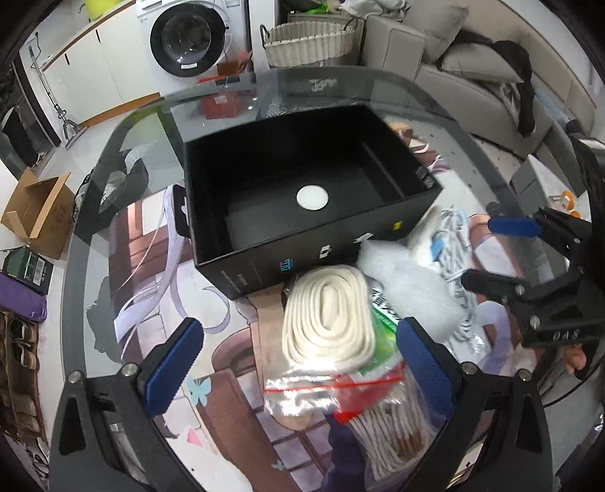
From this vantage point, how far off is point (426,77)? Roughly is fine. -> 30 inches.
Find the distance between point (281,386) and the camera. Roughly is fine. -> 4 inches.
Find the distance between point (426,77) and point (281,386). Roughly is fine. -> 51 inches.
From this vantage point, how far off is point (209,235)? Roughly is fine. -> 6 inches.
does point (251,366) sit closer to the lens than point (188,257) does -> Yes.
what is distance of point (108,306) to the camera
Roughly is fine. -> 7 inches.
